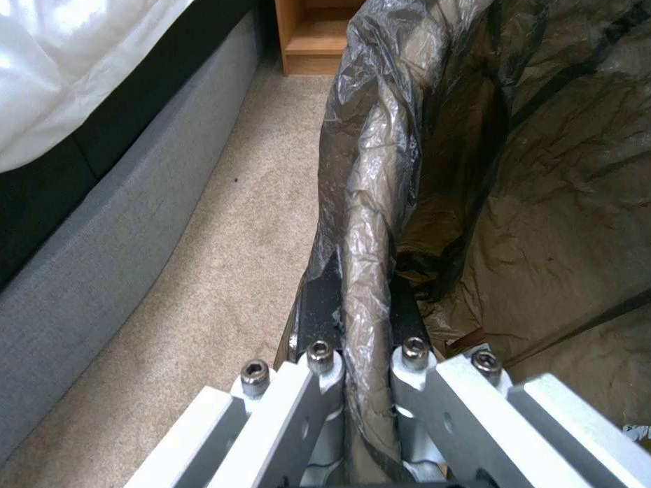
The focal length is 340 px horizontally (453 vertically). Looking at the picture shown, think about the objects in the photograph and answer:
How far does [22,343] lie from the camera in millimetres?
528

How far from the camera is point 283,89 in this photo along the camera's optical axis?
44.16 inches

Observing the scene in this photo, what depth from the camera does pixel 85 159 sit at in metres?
0.57

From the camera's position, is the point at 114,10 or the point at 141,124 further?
the point at 141,124

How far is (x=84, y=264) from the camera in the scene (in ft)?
1.89

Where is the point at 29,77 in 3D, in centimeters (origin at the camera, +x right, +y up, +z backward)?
(-37.6, 15.8, -43.0)

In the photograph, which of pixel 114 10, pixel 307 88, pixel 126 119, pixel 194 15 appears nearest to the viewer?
pixel 114 10

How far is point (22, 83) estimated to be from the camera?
422 millimetres

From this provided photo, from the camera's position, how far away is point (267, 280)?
0.72 metres

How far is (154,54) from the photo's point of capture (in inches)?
25.94

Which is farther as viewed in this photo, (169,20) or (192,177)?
(192,177)

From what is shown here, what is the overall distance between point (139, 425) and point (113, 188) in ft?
1.03

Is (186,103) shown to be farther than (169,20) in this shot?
Yes

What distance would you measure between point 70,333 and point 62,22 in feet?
1.24

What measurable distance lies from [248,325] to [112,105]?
1.260ft

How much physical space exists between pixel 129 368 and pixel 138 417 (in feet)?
0.27

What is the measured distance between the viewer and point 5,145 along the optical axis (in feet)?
1.38

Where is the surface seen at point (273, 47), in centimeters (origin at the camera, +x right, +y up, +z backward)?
(-19.6, 55.7, -128.7)

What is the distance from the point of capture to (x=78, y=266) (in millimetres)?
568

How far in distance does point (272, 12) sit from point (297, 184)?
0.71m

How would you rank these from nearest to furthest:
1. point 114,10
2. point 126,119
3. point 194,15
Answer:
1. point 114,10
2. point 126,119
3. point 194,15

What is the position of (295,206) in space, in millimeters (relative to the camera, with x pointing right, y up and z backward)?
(-71, 68, -827)

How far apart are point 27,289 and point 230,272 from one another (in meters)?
0.33
